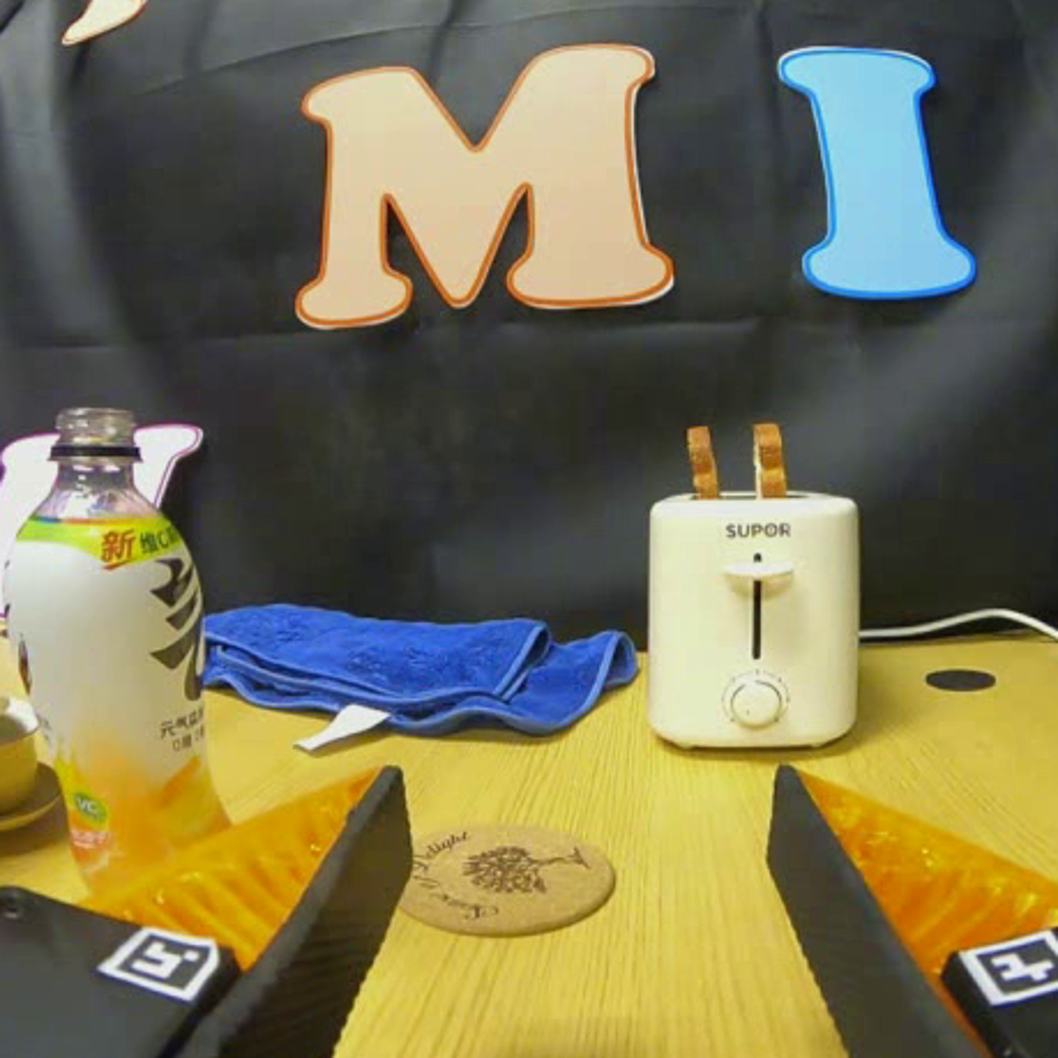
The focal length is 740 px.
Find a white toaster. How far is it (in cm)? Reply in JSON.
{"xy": [754, 556], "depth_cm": 41.5}
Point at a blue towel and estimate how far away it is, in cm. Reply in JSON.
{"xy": [293, 655], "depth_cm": 51.5}
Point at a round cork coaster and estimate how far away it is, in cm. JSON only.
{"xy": [508, 879], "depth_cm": 27.2}
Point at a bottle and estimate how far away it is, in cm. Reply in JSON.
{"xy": [100, 575], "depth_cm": 17.9}
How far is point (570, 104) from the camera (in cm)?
65.6
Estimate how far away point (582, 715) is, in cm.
50.6
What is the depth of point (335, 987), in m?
0.078
